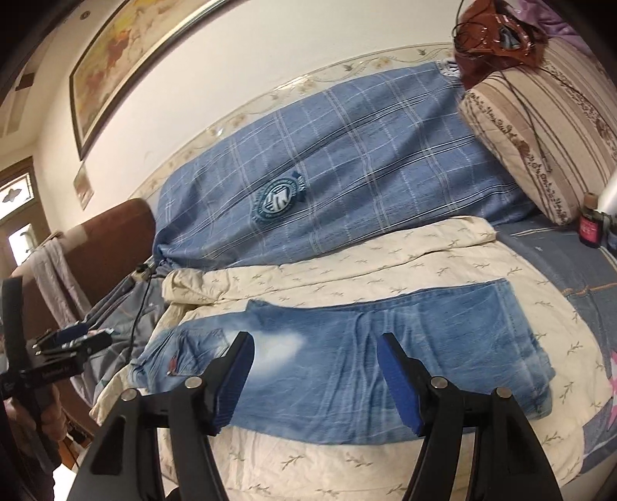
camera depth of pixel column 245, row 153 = 587 millimetres.
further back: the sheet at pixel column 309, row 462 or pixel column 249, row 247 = Pixel column 249, row 247.
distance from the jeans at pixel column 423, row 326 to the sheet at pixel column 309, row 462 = 183 millimetres.
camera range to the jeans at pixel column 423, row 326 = 230 millimetres.
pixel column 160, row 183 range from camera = 963 millimetres.
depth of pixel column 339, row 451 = 172 millimetres.
